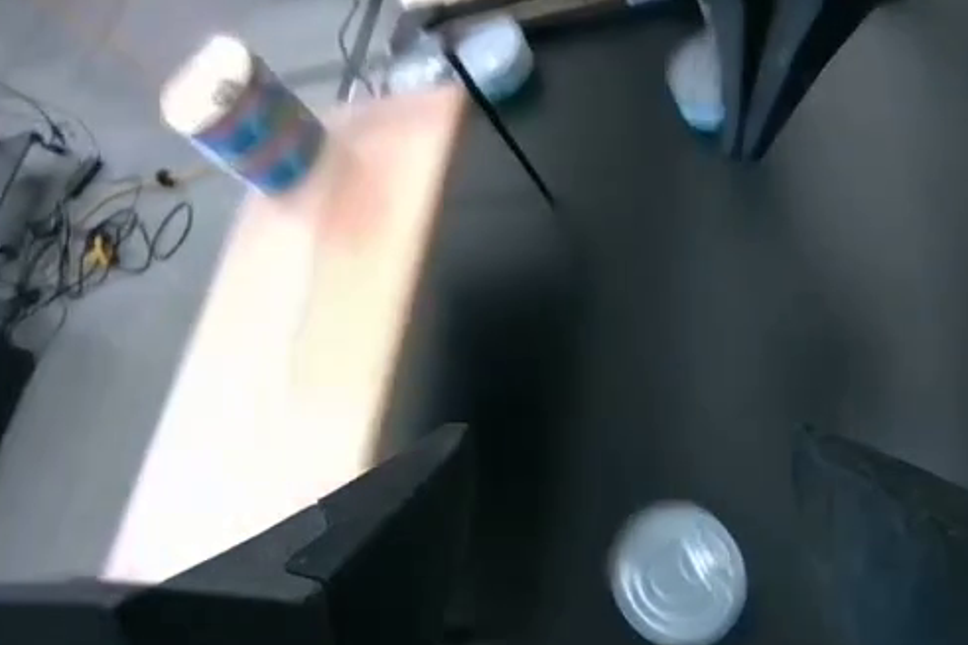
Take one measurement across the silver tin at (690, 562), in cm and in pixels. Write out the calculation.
Real span ≈ 8.9 cm
Edge pixels: (629, 624), (724, 529)
Span in the image = √((724 − 629)² + (624 − 529)²) = 134 px
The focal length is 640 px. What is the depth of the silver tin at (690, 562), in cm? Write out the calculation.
Distance from the camera = focal length × real span ÷ span in the image = 640 × 8.9 ÷ 134 = 42.5 cm
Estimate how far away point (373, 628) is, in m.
0.07
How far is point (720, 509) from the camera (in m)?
0.45
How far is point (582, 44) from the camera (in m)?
0.68
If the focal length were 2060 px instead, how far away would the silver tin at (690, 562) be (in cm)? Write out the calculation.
Distance from the camera = focal length × real span ÷ span in the image = 2060 × 8.9 ÷ 134 = 136.8 cm
